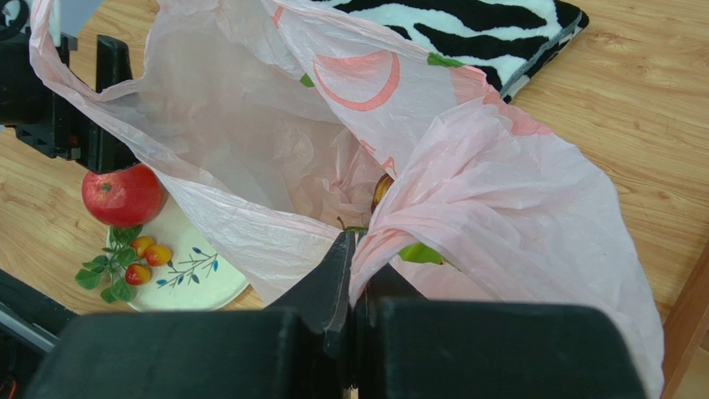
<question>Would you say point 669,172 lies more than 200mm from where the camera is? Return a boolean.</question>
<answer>True</answer>
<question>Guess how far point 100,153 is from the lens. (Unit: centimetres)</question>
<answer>28.8cm.</answer>
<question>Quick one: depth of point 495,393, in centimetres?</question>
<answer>2.9cm.</answer>
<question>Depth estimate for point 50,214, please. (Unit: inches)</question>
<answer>19.6in.</answer>
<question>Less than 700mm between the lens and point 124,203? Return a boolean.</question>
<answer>True</answer>
